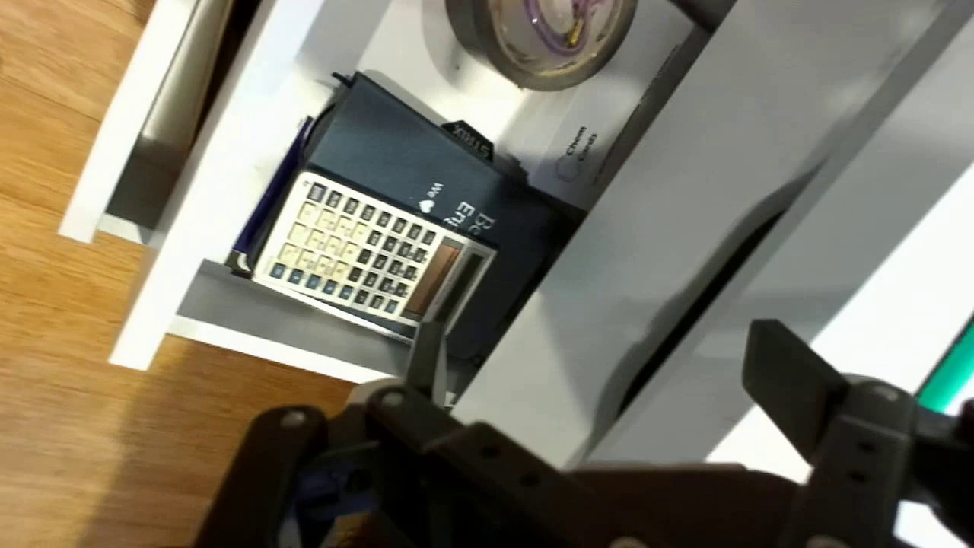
> I'm wondering whether the calculator near (353, 252) is less wide than 4 centimetres.
no
> real length of the calculator near (353, 252)? Answer in cm.
approx. 13.4 centimetres
